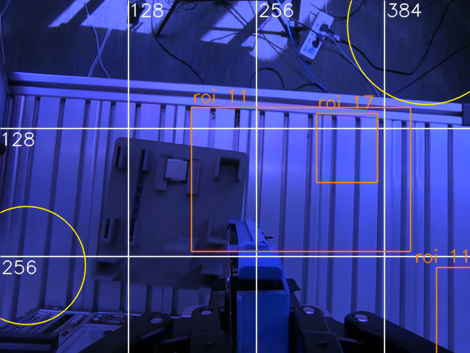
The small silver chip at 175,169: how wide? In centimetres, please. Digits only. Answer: 3.3
